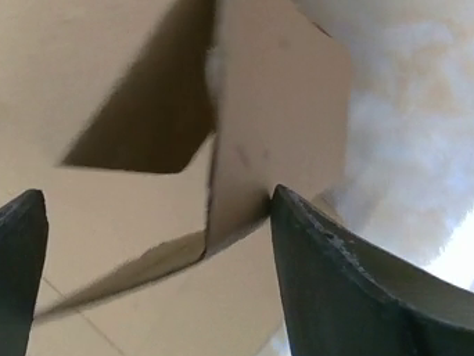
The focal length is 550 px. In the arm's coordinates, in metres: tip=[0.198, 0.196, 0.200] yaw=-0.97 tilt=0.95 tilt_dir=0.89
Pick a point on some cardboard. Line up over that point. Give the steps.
Cardboard: pixel (60, 7)
Going straight down, the gripper lands at: (280, 167)
Gap right in the image ≈ -0.015 m
Gap up in the image ≈ 0.048 m
Image right, in the arm's axes = (cos(yaw), sin(yaw)) = (cos(-0.97), sin(-0.97)) = (0.565, -0.825)
Image up, in the arm's axes = (-sin(yaw), cos(yaw)) = (0.825, 0.565)
Move = gap right × image right + gap up × image up = -0.015 × (0.565, -0.825) + 0.048 × (0.825, 0.565) = (0.031, 0.039) m
Goal = tip + move = (0.198, 0.196) + (0.031, 0.039) = (0.229, 0.235) m
Distance to move = √(0.031² + 0.039²) = 0.050 m
Lined up already (within 0.02 m)? 0.050 ≥ 0.02, so no
